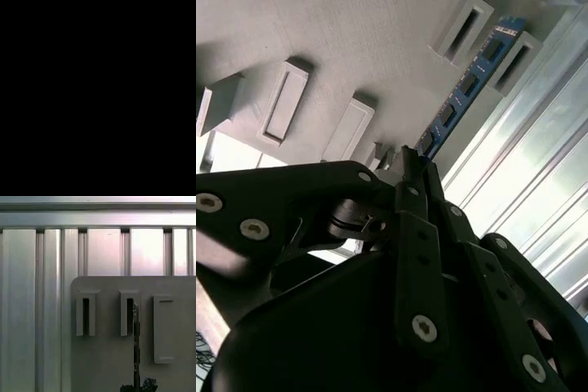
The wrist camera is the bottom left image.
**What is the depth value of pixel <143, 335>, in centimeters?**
24.0 cm

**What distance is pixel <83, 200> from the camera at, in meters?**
0.249 m

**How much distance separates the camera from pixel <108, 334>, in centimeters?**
24.3 cm

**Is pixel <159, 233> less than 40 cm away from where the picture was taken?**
yes

